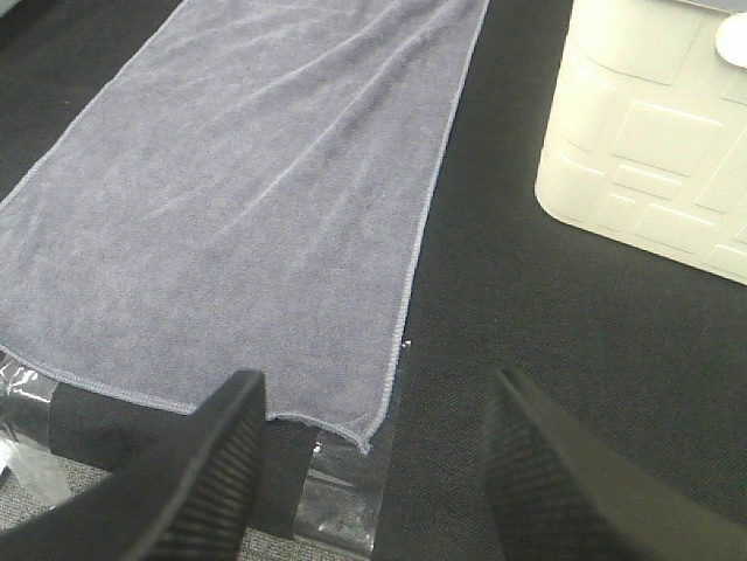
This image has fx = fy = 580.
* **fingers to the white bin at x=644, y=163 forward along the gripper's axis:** 254 mm
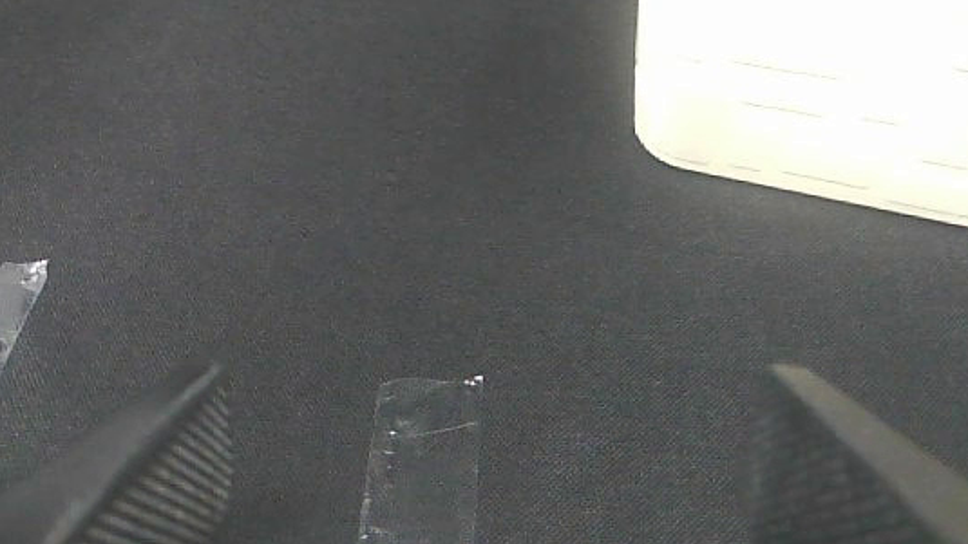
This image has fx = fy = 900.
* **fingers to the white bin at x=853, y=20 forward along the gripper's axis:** 254 mm
